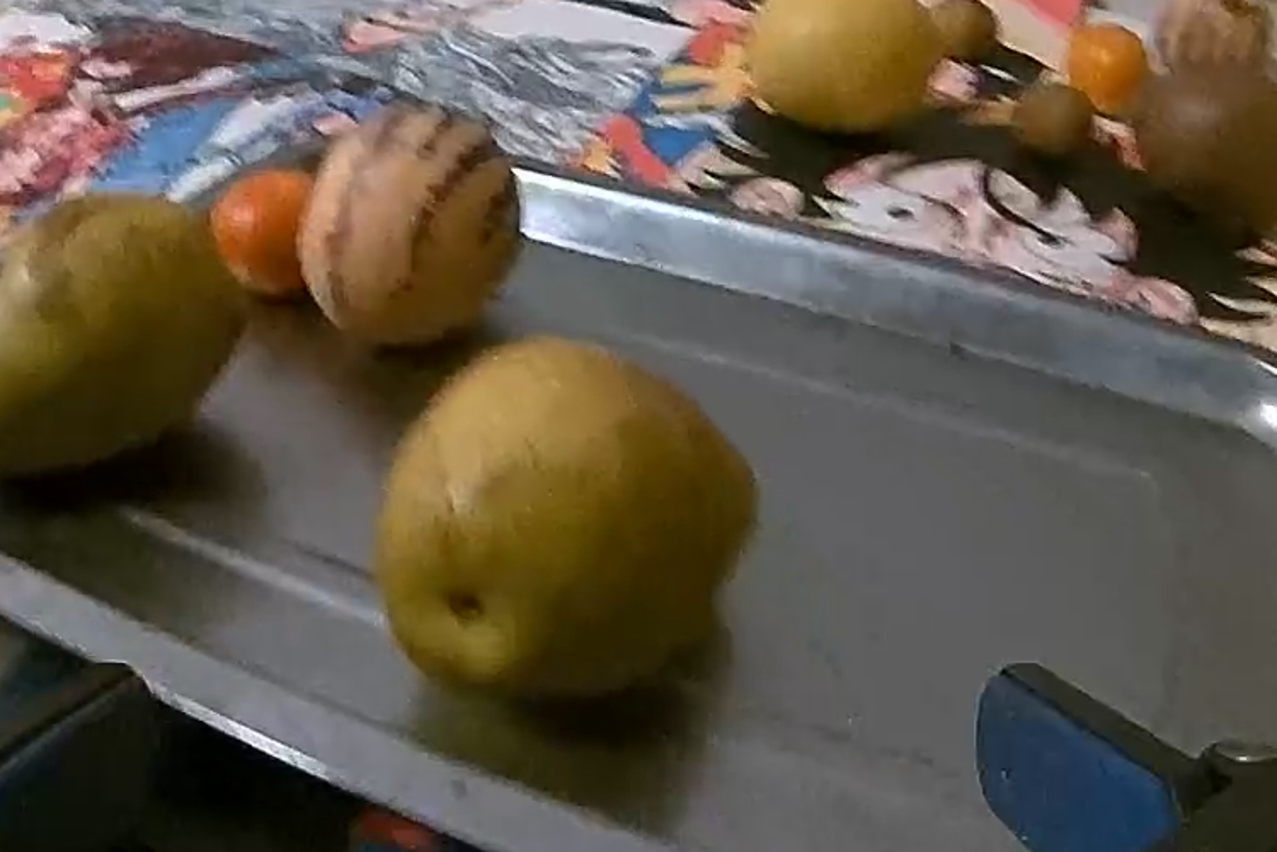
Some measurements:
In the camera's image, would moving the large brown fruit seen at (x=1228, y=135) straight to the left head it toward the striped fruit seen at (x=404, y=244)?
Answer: yes
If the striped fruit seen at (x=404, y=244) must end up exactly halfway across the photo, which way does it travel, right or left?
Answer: right
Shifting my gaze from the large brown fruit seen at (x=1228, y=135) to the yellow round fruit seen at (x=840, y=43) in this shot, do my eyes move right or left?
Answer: left
